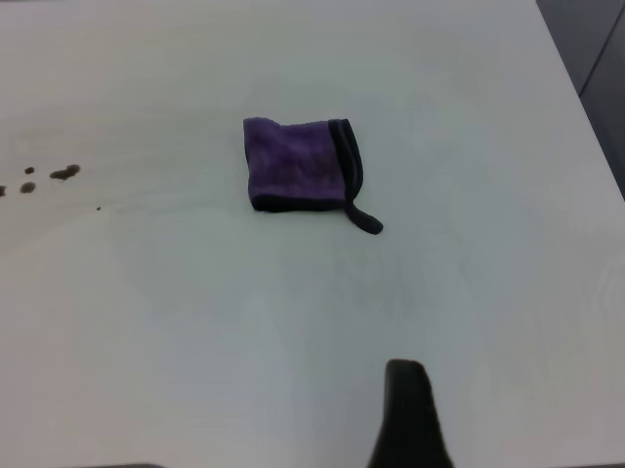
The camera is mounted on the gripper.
- i need the depth for pixel (326,366)
Answer in a sentence.
- The camera sees pixel (326,366) at a depth of 49.3 cm.
- How far off is pixel (329,390) from whoever took this picture? Answer in a sentence.
- The distance from the camera to pixel (329,390) is 48.1 cm.
- Find the distance between pixel (326,366) and pixel (284,322). Answer in a sentence.
- In the real scene, pixel (326,366) and pixel (284,322) are separated by 5.4 cm, point to point.
- Which one is more in the foreground, pixel (20,100) or pixel (284,322)? Answer in a sentence.
- Of pixel (284,322) and pixel (20,100), the one nearer the lens is pixel (284,322).
- I'd like to know which is nearer the camera: pixel (151,30) or pixel (368,244). Answer in a sentence.
- Depth-wise, of pixel (151,30) and pixel (368,244), the nearer is pixel (368,244).
- For this image, is pixel (581,339) less than 30 cm away from the camera?
- No.
- Could you work out the distance between pixel (329,390) and pixel (151,30)? Answer in a sentence.
- The distance of pixel (329,390) from pixel (151,30) is about 49.9 cm.
